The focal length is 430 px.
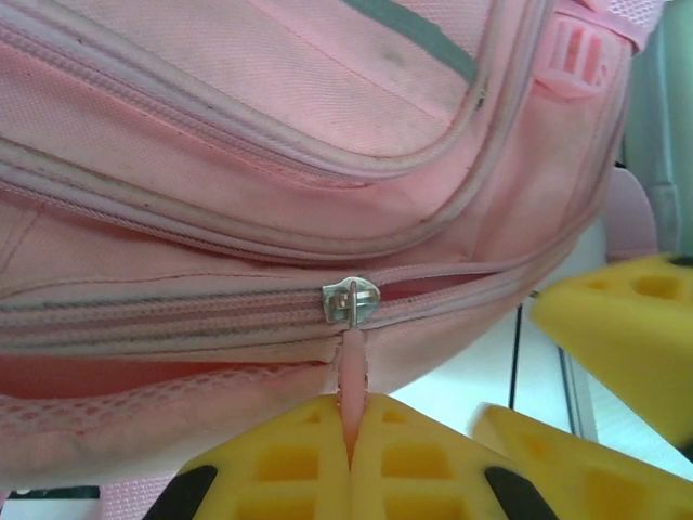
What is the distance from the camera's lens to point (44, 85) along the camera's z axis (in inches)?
3.38

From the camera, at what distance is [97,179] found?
9.2cm

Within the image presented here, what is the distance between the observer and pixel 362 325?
0.110 meters

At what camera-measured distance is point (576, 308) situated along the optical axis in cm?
12.1

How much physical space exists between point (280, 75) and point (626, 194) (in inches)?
10.04

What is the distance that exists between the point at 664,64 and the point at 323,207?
0.254 meters

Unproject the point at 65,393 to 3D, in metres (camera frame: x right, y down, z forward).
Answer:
(-0.059, 0.028, 0.089)

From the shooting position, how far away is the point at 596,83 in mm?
187

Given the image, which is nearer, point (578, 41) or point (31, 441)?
point (31, 441)

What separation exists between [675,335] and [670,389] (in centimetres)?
2.0

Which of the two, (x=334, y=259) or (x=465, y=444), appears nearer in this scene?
(x=465, y=444)

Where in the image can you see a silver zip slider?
[349, 300]

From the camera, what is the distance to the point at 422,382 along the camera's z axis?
0.189 metres

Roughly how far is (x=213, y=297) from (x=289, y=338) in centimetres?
2.1

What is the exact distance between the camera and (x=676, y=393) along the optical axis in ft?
0.385

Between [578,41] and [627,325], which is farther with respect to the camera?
[578,41]

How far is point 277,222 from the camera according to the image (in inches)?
4.55

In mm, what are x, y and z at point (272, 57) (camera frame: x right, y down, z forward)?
(-18, -52, 108)
